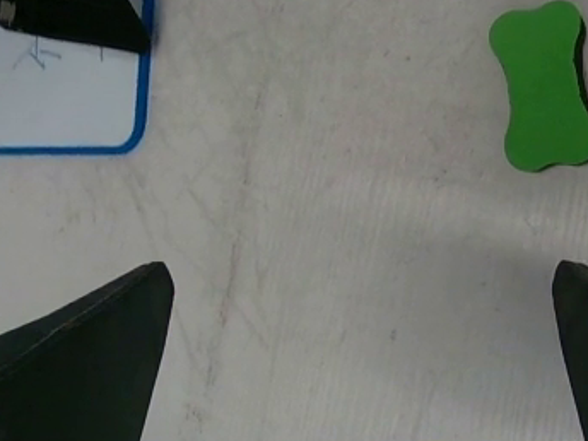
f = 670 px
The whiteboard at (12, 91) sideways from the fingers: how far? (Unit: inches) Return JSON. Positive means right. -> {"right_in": -9.6}
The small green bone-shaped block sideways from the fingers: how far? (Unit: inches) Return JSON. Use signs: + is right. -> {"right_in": 3.0}
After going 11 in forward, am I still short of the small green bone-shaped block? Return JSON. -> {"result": false}
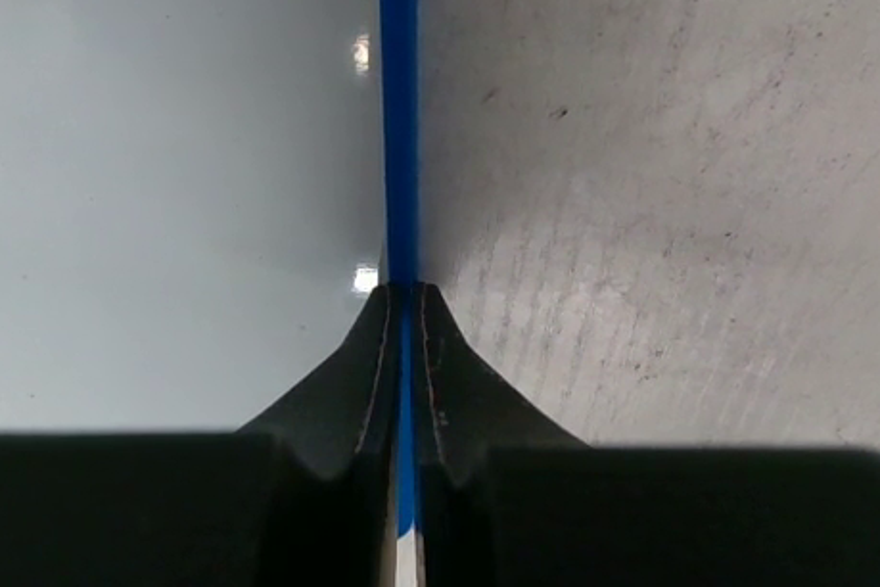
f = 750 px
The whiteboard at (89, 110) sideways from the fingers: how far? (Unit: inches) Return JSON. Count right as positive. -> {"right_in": -2.3}
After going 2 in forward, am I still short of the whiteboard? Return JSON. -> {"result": false}
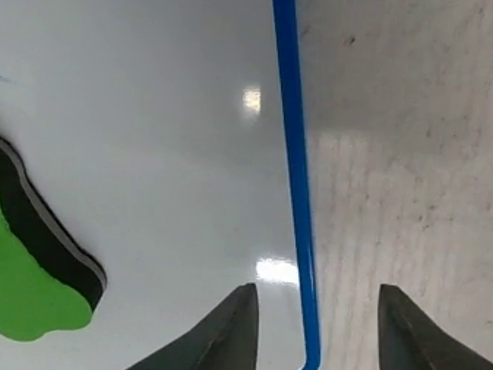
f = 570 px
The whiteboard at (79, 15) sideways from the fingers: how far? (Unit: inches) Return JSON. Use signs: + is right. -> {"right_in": -2.5}
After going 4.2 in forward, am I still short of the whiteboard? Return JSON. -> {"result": false}
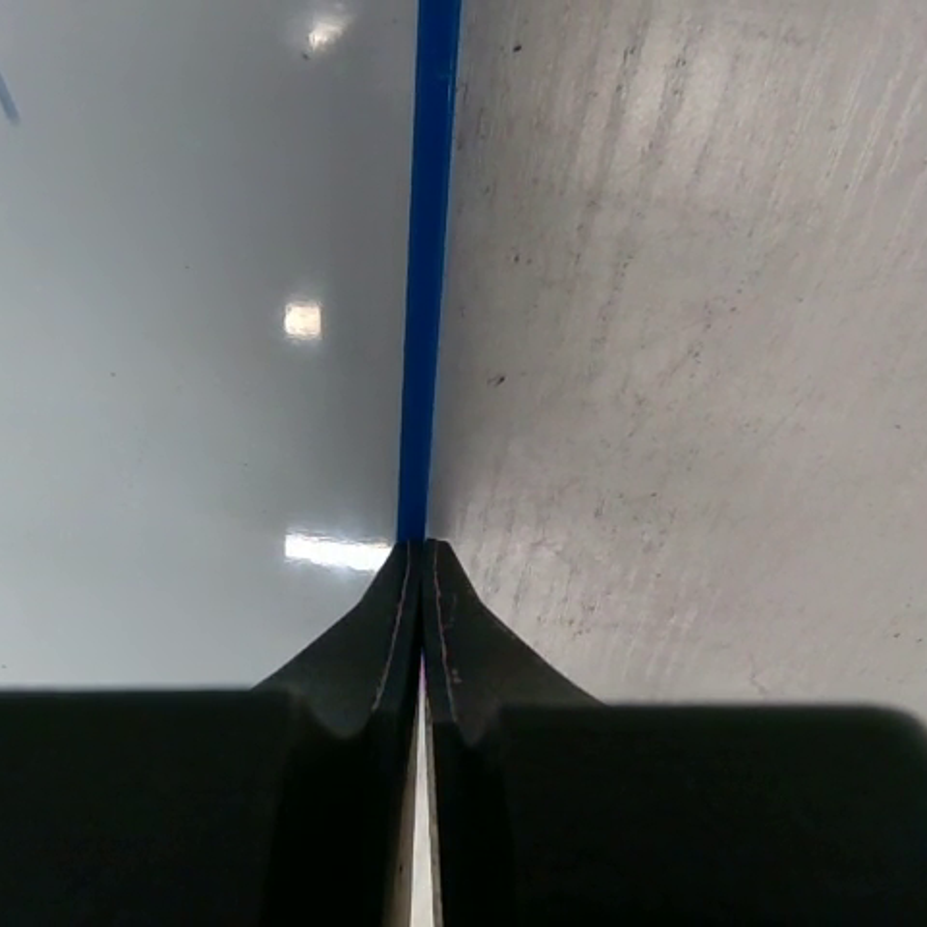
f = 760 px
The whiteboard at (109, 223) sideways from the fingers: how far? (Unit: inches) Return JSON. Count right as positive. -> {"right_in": -2.0}
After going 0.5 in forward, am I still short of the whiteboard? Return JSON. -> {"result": true}
